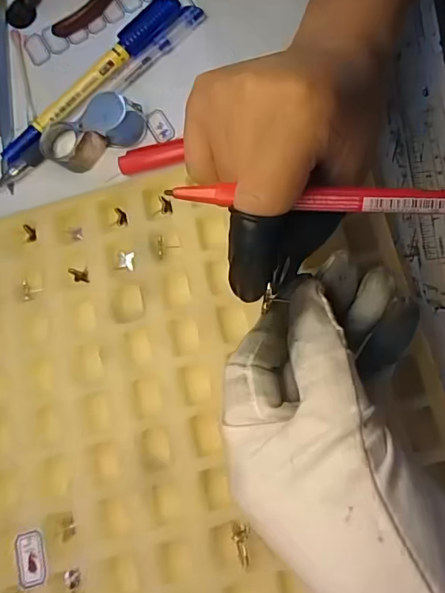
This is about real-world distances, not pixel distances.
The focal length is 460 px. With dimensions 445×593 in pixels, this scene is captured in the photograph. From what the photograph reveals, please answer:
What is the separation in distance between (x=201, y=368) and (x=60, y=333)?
0.078 m

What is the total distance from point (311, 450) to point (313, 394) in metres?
0.017

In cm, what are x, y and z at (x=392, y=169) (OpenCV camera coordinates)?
(9.9, -7.4, 24.5)

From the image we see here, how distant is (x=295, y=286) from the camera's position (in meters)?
0.176

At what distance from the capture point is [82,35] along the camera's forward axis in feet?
0.999

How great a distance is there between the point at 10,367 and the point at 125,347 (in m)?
0.061

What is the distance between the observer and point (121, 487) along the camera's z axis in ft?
0.808

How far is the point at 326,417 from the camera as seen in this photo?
0.152 m

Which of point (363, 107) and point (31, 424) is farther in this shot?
point (31, 424)

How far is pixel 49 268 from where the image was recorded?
27.2 cm

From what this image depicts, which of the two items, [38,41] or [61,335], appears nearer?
[61,335]

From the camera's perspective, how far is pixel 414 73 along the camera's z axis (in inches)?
9.77

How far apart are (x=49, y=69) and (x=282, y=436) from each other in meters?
0.277

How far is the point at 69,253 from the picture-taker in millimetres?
270

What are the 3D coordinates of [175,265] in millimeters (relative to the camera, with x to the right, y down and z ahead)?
(-22, -19, 256)

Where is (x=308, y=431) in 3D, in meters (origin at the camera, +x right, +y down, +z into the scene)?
(0.030, 0.043, 0.153)

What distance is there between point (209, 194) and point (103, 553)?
179 millimetres

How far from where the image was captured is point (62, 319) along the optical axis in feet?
0.873

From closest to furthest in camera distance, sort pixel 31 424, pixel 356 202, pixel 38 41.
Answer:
pixel 356 202 < pixel 31 424 < pixel 38 41

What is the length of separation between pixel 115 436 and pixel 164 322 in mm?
59

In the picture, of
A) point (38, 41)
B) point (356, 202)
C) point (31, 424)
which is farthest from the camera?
point (38, 41)

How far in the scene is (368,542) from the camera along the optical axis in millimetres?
138
